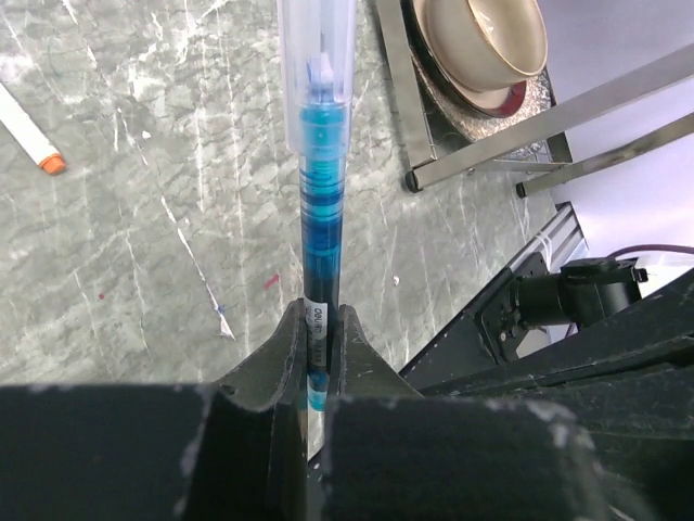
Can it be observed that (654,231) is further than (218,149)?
Yes

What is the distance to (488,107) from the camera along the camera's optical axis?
0.474 metres

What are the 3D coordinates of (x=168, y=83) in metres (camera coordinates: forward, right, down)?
(0.294, -0.123, -0.126)

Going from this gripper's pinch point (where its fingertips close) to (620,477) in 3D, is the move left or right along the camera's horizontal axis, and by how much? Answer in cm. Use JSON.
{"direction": "right", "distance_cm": 7.7}

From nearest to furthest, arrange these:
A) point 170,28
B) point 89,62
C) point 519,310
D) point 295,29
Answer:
1. point 295,29
2. point 89,62
3. point 170,28
4. point 519,310

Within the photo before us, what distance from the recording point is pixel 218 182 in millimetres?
304

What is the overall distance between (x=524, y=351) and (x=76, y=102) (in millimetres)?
510

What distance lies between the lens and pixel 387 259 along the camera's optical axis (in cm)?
40.5

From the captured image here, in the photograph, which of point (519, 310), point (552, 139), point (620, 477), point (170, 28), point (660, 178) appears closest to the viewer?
point (620, 477)

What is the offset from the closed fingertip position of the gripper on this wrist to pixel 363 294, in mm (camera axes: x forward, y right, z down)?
(228, 22, 10)

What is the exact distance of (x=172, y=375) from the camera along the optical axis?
0.260m

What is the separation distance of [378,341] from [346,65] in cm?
32.2

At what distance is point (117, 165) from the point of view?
10.30 inches

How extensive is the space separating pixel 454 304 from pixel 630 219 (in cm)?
42.9

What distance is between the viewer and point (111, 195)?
0.256 metres

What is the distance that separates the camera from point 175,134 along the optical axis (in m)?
0.290

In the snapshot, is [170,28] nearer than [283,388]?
No

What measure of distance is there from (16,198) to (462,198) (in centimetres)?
43.1

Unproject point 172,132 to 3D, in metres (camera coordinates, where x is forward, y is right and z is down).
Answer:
(0.289, -0.118, -0.089)

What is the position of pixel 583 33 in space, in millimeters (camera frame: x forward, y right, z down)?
(625, 355, -343)

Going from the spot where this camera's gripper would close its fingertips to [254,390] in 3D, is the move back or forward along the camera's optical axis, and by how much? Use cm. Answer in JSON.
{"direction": "back", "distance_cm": 7.4}

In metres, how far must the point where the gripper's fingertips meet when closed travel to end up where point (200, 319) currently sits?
0.158

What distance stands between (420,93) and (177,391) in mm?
429

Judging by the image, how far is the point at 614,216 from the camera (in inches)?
27.54

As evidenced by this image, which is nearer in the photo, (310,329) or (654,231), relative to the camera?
(310,329)

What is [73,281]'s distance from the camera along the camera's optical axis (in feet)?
0.770

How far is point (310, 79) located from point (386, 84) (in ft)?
1.355
